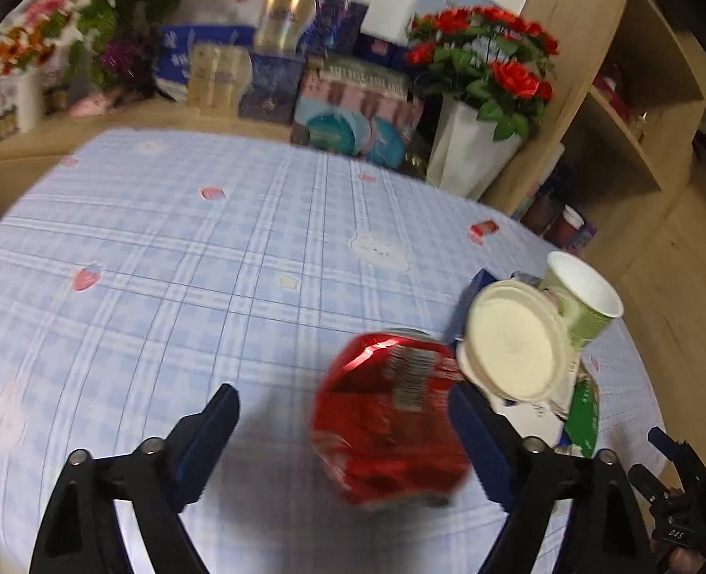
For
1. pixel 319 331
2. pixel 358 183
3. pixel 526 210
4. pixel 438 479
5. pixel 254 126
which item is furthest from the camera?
pixel 526 210

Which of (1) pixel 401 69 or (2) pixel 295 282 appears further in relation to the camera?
(1) pixel 401 69

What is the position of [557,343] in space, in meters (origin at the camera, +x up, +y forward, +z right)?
(-0.040, 0.183, 0.157)

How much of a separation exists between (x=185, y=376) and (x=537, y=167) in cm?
61.9

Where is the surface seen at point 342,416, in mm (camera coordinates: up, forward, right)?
(-66, 139, -5)

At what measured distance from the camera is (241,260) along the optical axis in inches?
9.18

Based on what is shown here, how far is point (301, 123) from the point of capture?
1.423 feet

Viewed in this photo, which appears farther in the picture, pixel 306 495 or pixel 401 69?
pixel 401 69

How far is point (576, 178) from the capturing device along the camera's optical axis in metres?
0.734

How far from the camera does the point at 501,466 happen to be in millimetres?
62

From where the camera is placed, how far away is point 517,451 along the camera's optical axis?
0.209ft

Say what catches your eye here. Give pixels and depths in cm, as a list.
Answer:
- tablecloth (162, 273): 19.6 cm
- crushed red can (387, 417): 14.1 cm

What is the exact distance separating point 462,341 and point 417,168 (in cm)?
51.7

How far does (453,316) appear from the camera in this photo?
0.899 ft

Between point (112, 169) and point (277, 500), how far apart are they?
40.7cm

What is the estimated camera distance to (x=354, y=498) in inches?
4.35

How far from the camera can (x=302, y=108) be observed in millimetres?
416

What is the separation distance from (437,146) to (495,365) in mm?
483
